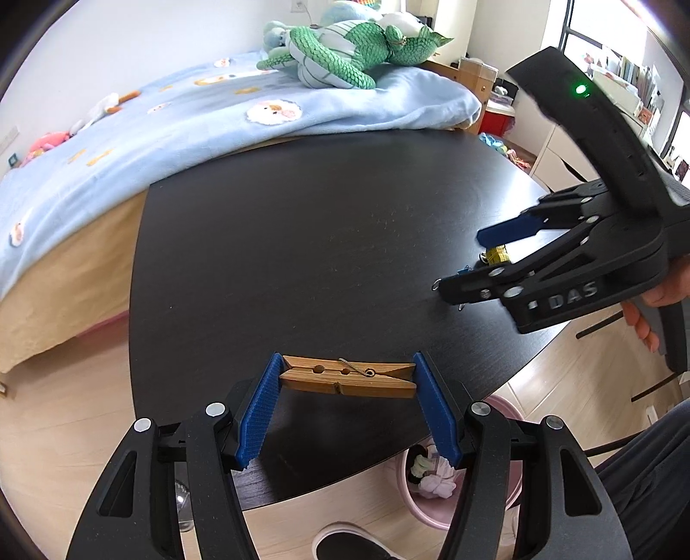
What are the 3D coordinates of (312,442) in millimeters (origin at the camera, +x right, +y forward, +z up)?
(-21, 137, -88)

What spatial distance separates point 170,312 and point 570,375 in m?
0.905

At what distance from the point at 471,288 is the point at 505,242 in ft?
0.261

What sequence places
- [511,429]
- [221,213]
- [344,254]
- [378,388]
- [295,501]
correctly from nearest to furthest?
[511,429]
[378,388]
[344,254]
[221,213]
[295,501]

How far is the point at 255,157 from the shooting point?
31.1cm

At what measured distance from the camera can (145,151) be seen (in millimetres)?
262

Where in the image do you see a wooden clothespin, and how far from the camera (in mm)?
(347, 379), 107 mm

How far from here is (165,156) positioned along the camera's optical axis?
0.894 feet

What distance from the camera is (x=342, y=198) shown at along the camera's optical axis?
26.3 cm

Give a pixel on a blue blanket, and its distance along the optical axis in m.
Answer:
(216,129), 0.297 m

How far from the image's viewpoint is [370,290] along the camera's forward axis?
20.0 centimetres

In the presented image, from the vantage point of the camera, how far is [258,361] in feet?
0.534

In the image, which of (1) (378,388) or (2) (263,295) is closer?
(1) (378,388)

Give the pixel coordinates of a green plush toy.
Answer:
(345, 56)

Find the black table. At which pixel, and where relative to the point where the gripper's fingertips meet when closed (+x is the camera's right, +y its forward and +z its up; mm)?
(302, 237), offset (-40, 97, 83)

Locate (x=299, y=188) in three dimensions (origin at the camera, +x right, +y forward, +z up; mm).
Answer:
(-53, 269, 112)

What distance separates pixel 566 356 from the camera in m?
0.584

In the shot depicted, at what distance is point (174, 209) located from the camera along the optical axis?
0.245 metres

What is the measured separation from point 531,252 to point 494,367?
0.157 metres

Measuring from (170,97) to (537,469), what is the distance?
3.506 feet

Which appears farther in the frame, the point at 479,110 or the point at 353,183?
the point at 479,110

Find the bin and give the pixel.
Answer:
[503, 405]
